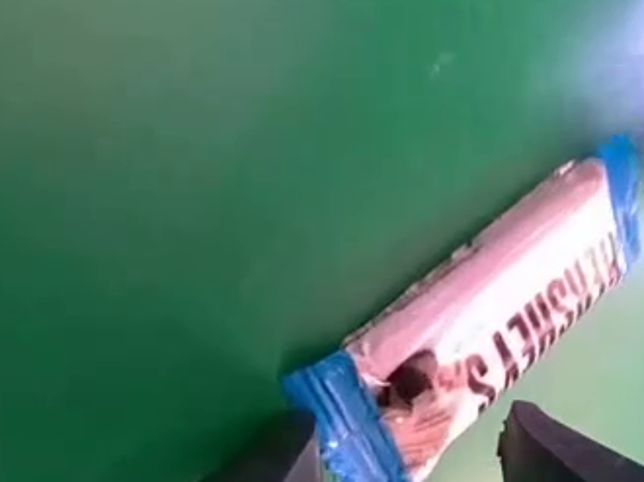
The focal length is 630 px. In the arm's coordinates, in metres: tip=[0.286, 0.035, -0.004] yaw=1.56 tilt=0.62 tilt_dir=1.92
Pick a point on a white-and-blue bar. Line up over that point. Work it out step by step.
White-and-blue bar: at (483, 334)
Where the gripper would land: (417, 430)
Offset right in the image ≈ 0.011 m
Offset up in the image ≈ 0.016 m
Image right, in the arm's axes = (cos(yaw), sin(yaw)) = (cos(1.56), sin(1.56)) = (0.011, 1.000)
Image up, in the arm's axes = (-sin(yaw), cos(yaw)) = (-1.000, 0.011)
Move = offset right × image right + offset up × image up = 0.011 × (0.011, 1.000) + 0.016 × (-1.000, 0.011) = (-0.016, 0.011) m
Target = tip + move = (0.286, 0.035) + (-0.016, 0.011) = (0.270, 0.046) m
Length of the move = √((-0.016)² + 0.011²) = 0.019 m
Already lined up (within 0.02 m)? 0.019 < 0.02, so yes
